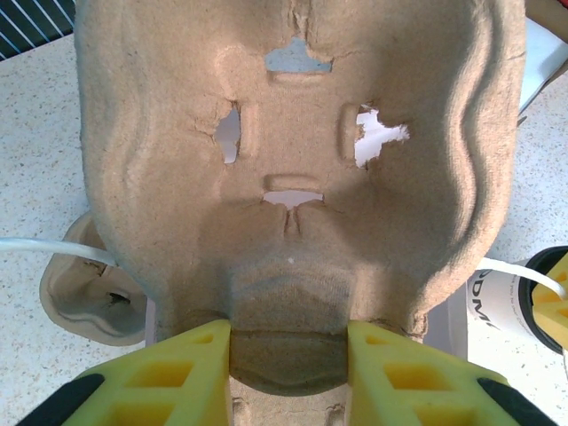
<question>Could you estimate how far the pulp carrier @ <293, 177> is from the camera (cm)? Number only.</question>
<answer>12.1</answer>
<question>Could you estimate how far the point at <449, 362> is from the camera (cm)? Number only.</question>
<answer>6.8</answer>
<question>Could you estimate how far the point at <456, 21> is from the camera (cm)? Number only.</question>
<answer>8.3</answer>
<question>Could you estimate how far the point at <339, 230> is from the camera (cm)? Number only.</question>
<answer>10.6</answer>
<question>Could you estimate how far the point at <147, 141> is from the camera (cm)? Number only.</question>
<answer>8.5</answer>
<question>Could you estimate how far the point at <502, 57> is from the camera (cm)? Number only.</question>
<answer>7.8</answer>
